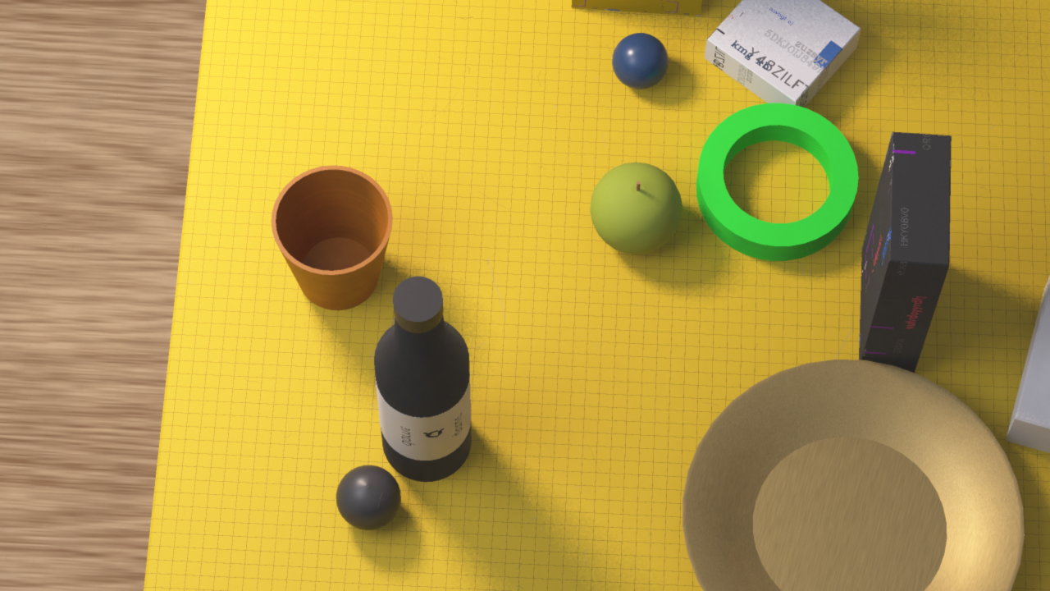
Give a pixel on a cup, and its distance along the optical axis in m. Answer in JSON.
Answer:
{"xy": [333, 234], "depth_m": 2.037}

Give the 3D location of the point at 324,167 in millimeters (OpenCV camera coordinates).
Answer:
(-134, -86, 1973)

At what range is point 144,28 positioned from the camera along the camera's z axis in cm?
292.2

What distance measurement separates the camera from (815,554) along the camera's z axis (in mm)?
1949

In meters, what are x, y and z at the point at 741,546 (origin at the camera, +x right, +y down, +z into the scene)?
(0.142, 0.165, 1.947)

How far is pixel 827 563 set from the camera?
1.946m

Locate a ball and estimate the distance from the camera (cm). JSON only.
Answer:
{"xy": [368, 497], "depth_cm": 192.3}

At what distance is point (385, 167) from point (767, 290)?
0.280m

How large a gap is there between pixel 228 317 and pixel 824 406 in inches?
16.10

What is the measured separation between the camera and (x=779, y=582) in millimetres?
1941

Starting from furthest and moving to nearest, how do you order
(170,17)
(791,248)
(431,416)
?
(170,17) > (791,248) > (431,416)

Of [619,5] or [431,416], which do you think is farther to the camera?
[619,5]

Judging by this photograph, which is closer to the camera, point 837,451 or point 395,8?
point 837,451

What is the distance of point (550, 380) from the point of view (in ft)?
6.570

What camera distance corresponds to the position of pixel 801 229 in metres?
2.024

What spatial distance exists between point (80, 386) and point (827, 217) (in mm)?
975

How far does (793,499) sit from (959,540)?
112 millimetres

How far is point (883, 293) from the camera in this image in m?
1.891

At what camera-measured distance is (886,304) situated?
190.7cm
